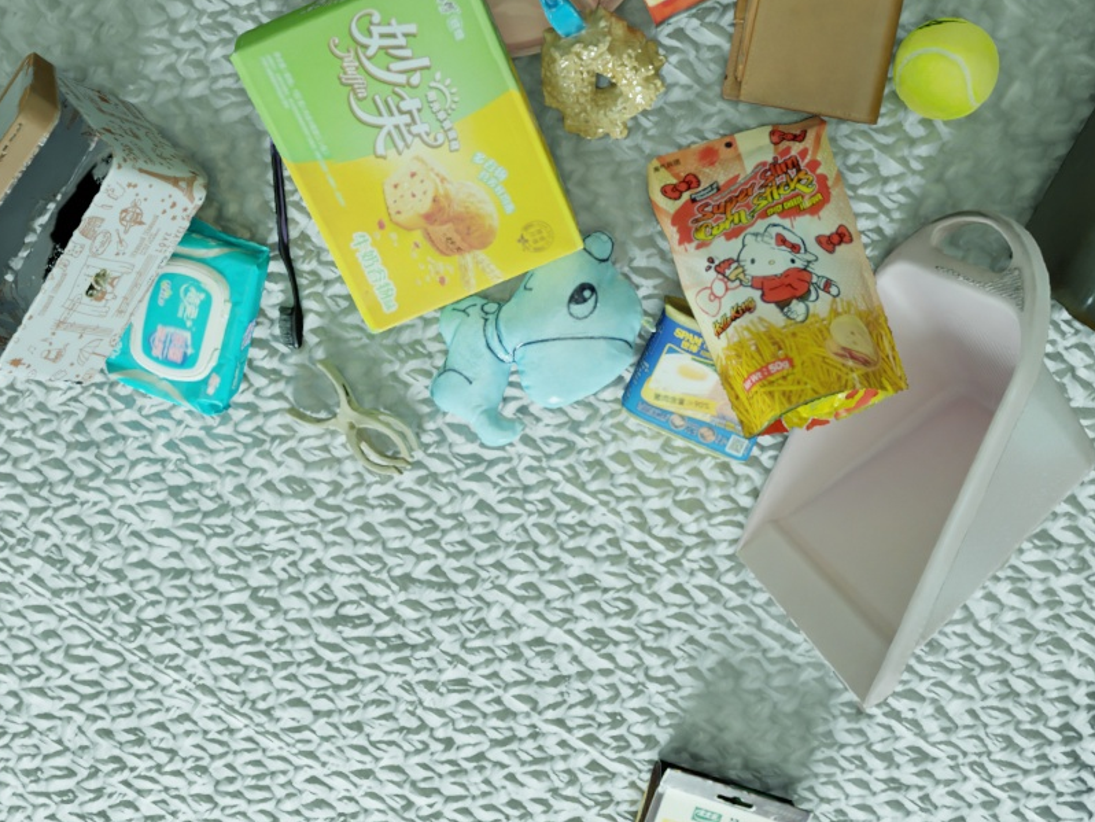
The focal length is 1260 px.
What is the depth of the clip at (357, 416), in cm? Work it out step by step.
Edge pixels: (292, 407), (391, 473)
Actual size: about 8.6 cm
Size in pixels = sqrt((391 - 292)^2 + (473 - 407)^2) = 119 px
Distance = focal length * actual size / size in pixels = 1260 * 8.6 / 119 = 91.1 cm
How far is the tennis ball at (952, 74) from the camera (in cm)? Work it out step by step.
Edge pixels: (891, 69), (999, 69)
Actual size: about 7.0 cm
Size in pixels = 999 - 891 = 108 px
Distance = focal length * actual size / size in pixels = 1260 * 7.0 / 108 = 81.7 cm
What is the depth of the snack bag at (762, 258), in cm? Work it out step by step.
Edge pixels: (727, 135), (820, 426)
Actual size: about 19.9 cm
Size in pixels = sqrt((820 - 727)^2 + (426 - 135)^2) = 305 px
Distance = focal length * actual size / size in pixels = 1260 * 19.9 / 305 = 82.2 cm
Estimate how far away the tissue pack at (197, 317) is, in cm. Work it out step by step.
Edge pixels: (228, 233), (162, 399)
Actual size: about 12.6 cm
Size in pixels = sqrt((228 - 162)^2 + (399 - 233)^2) = 179 px
Distance = focal length * actual size / size in pixels = 1260 * 12.6 / 179 = 88.7 cm
